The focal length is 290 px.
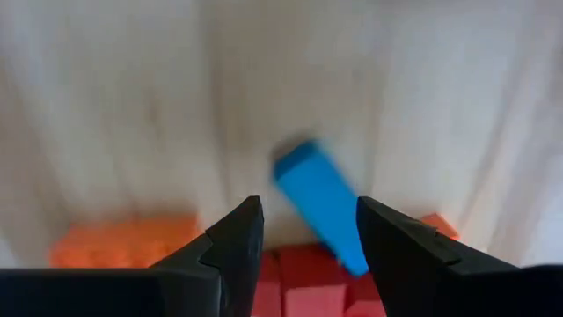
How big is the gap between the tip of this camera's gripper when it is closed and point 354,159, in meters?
0.039

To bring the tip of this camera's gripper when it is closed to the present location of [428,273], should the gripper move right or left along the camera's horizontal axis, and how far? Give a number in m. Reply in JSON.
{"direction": "right", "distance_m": 0.021}

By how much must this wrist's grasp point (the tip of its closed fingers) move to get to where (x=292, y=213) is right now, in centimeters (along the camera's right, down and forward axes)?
(-0.7, 0.9, 3.6)

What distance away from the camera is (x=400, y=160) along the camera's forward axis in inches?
5.42

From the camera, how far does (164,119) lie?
120 millimetres

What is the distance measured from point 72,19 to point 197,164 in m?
0.070

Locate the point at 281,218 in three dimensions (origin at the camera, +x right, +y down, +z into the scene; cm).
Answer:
(-0.2, 3.0, 14.6)

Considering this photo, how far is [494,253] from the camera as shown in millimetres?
169

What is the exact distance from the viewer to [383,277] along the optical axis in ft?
0.275

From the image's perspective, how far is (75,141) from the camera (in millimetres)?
120

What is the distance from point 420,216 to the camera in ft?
0.501

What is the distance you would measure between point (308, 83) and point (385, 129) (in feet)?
0.138

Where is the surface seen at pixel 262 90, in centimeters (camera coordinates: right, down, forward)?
(-0.9, -2.9, 11.8)

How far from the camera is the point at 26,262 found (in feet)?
0.470

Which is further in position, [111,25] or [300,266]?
[300,266]

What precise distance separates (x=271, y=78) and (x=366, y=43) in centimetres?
4.1

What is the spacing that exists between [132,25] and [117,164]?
0.059m

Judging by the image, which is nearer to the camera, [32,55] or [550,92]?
[32,55]

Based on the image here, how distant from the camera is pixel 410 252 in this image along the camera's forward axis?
6.8 cm

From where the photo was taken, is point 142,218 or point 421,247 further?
point 142,218

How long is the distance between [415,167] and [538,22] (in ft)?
0.250

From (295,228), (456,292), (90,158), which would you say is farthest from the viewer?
(295,228)

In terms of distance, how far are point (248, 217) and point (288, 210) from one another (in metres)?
0.061

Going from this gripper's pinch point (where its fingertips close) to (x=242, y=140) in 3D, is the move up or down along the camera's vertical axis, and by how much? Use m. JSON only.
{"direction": "up", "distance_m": 0.027}

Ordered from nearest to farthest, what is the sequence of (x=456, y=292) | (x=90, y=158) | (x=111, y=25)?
1. (x=456, y=292)
2. (x=111, y=25)
3. (x=90, y=158)

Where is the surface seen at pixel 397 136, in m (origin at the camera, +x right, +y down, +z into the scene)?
(0.052, -0.011, 0.132)

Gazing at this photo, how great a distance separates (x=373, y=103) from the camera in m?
0.125
